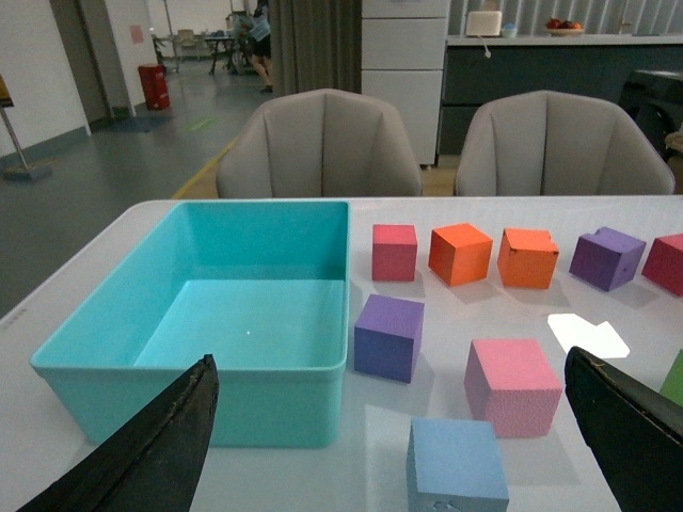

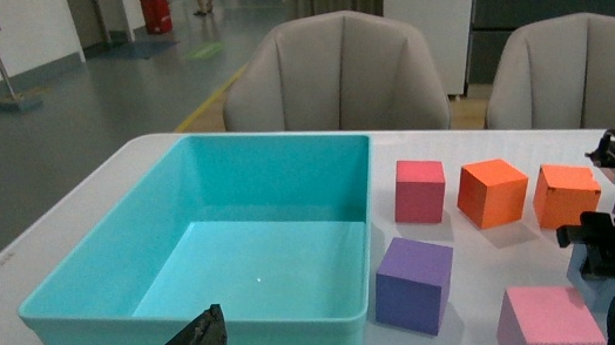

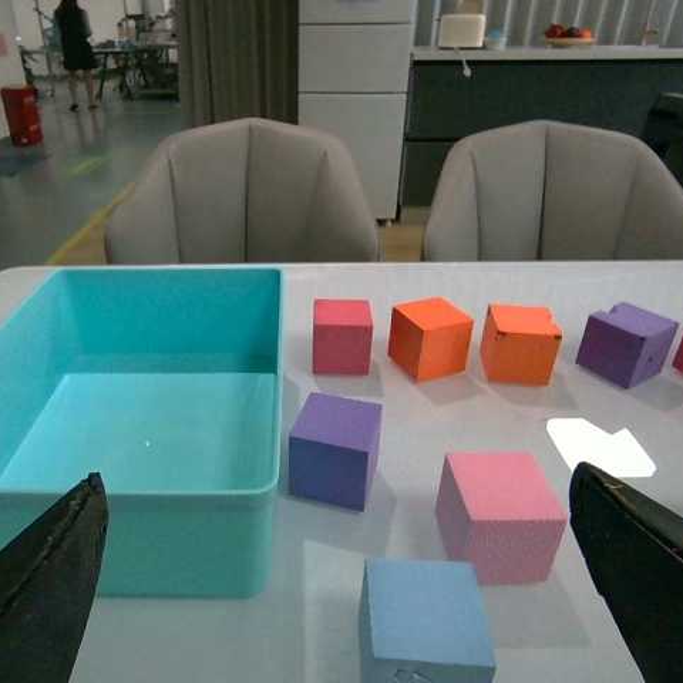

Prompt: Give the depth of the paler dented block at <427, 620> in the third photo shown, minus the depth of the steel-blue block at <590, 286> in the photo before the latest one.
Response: -142 millimeters

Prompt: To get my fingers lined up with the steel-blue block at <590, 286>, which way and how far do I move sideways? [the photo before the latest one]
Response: 202 millimeters to the right

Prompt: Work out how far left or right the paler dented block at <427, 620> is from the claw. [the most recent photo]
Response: 70 millimeters to the right

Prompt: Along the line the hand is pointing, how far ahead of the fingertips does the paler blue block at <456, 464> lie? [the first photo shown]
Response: 101 millimeters

